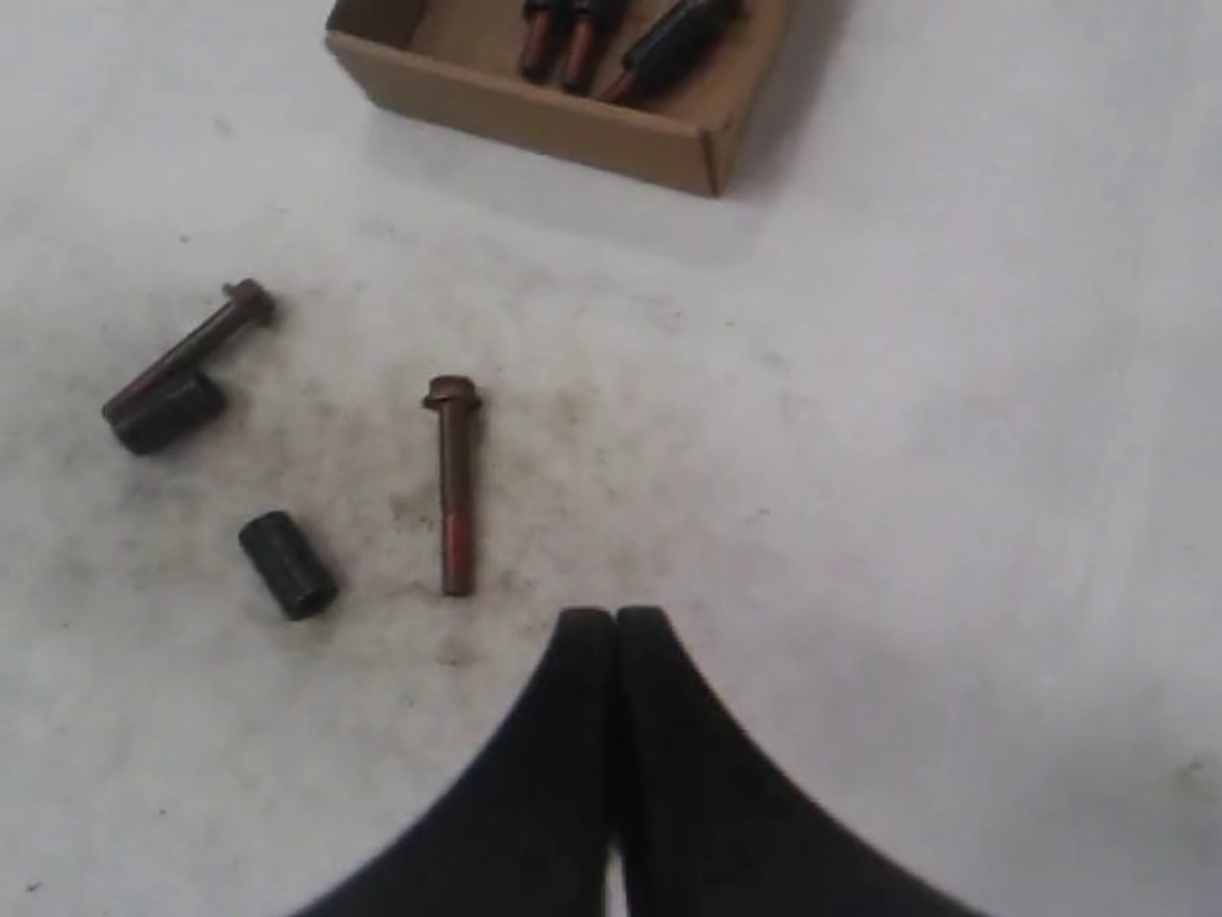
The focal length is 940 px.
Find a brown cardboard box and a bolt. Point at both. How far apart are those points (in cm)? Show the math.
Brown cardboard box: pixel (434, 62), depth ≈ 33.8 cm
Bolt: pixel (451, 396), depth ≈ 32.0 cm
Gap in the image plane ≈ 12.0 cm
Depth gap = 33.8 − 32.0 = 1.8 cm
Distance = √(gap in the image plane² + depth gap²) = √(12.0² + 1.8²) = 12.1 cm
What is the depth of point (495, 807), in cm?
7.4
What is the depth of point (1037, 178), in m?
0.325
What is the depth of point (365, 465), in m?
0.329
